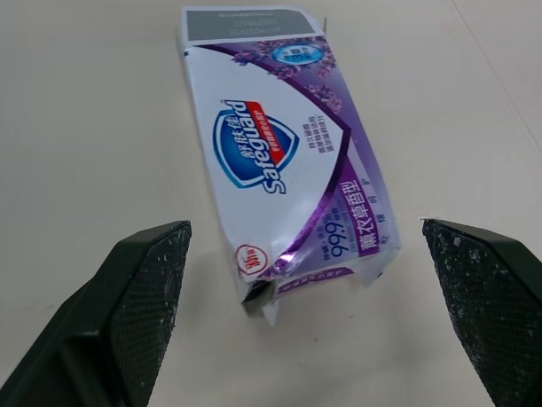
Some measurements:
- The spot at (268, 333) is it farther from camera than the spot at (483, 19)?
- nope
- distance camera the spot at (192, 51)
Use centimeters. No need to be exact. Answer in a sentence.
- From the viewpoint of this photo, the spot at (192, 51) is 15 cm away.
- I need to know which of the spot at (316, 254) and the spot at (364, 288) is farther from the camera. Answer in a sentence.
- When the spot at (316, 254) and the spot at (364, 288) are compared by camera distance, the farther is the spot at (364, 288).
